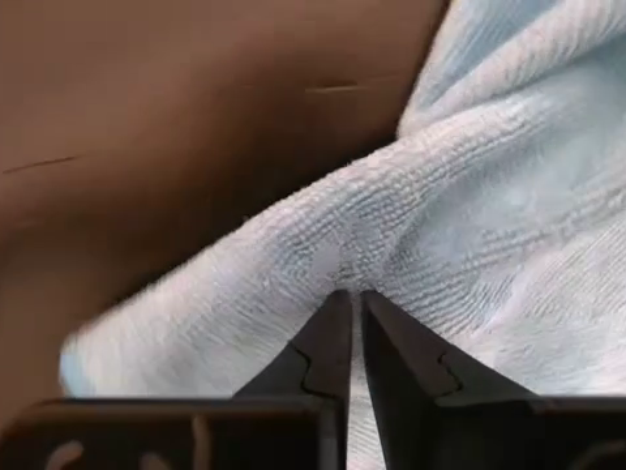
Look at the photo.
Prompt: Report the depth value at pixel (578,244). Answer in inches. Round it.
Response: about 4 inches

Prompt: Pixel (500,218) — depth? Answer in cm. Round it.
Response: about 10 centimeters

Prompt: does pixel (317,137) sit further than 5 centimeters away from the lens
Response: yes

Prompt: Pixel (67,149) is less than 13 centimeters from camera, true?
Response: yes

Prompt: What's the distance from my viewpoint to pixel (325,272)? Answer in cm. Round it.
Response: about 10 centimeters

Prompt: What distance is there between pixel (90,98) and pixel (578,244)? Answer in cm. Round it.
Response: about 12 centimeters

